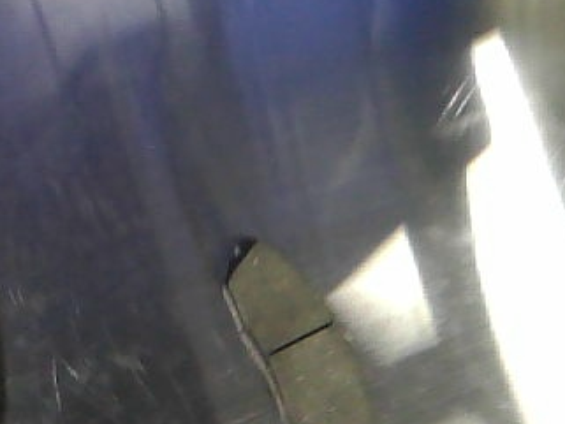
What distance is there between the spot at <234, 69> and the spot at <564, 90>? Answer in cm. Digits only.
18.2
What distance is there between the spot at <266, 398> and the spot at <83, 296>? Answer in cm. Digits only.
9.0
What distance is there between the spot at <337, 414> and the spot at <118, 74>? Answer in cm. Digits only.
21.0
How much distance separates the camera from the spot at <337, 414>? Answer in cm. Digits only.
35.2
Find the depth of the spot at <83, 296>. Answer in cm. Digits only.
38.2
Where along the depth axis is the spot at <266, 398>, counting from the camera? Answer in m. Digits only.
0.363
